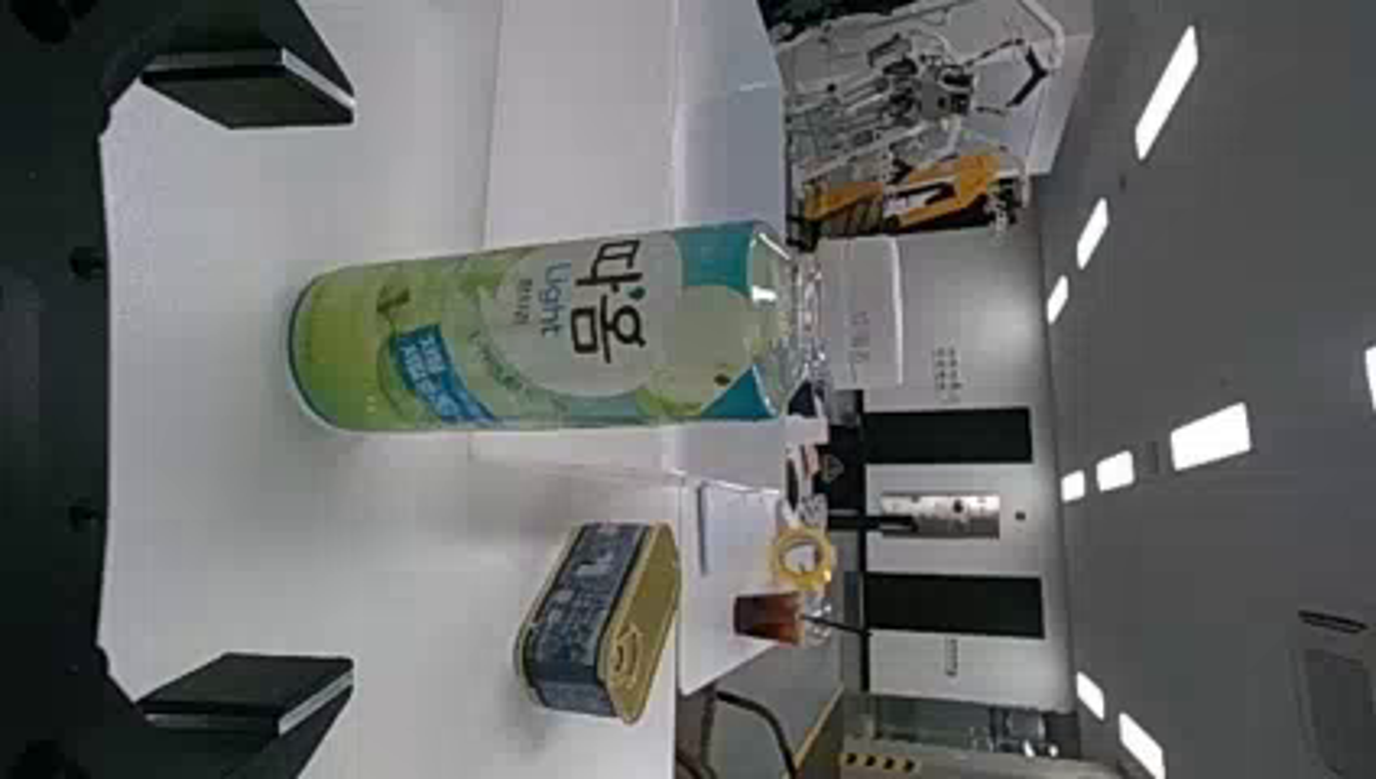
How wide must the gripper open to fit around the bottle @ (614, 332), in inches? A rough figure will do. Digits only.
2
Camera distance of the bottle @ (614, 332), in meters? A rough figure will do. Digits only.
0.18
